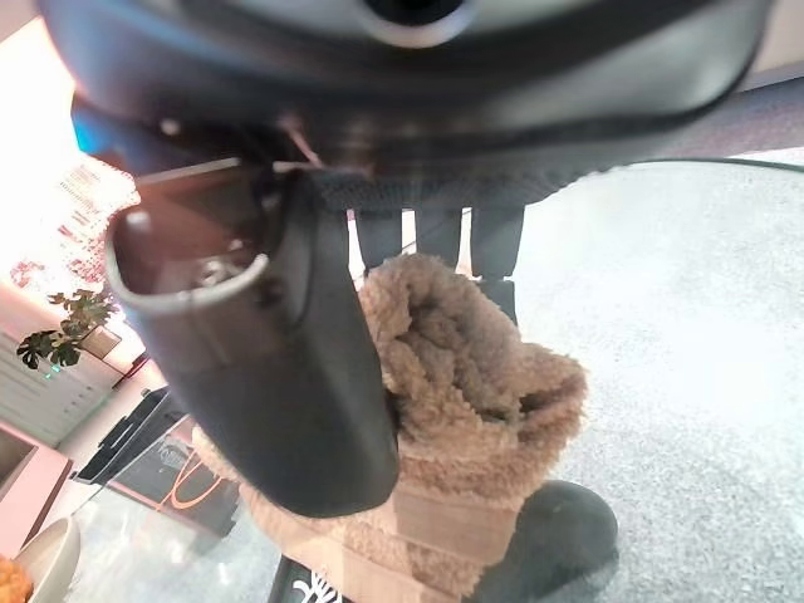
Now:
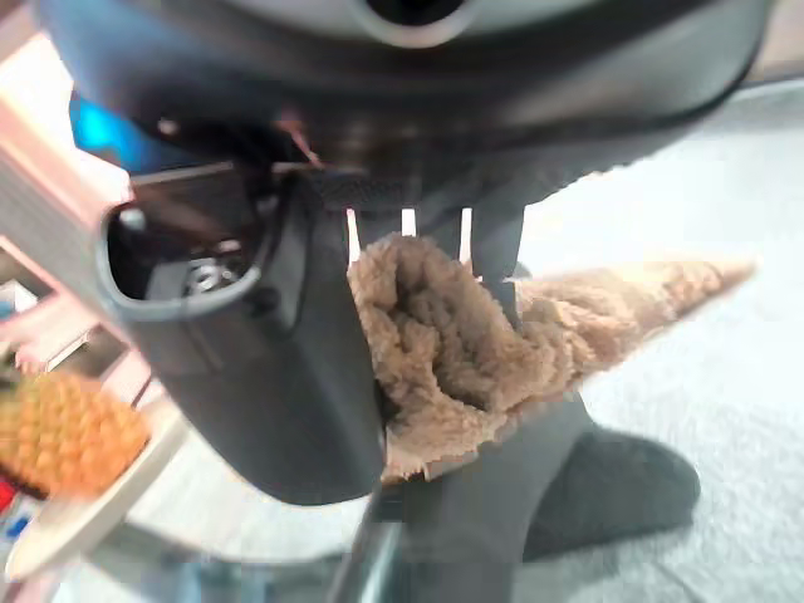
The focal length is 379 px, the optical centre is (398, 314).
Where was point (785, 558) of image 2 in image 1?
[701, 576]
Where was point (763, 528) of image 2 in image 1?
[677, 549]
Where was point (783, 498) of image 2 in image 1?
[689, 515]
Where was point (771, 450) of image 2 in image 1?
[672, 468]
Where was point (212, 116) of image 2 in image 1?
on the gripper
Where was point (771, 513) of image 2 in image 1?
[682, 531]
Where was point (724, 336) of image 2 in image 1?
[618, 361]
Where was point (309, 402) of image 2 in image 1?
on the gripper
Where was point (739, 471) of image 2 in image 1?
[648, 493]
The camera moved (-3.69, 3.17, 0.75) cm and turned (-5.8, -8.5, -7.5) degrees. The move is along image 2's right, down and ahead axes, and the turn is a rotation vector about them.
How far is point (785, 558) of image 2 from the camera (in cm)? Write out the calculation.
Match in image 1: (701, 576)
Lens distortion: too large to triangulate
Depth ≈ 29.9 cm
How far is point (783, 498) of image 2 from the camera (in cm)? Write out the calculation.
Match in image 1: (689, 515)
Lens distortion: too large to triangulate
Depth ≈ 32.8 cm
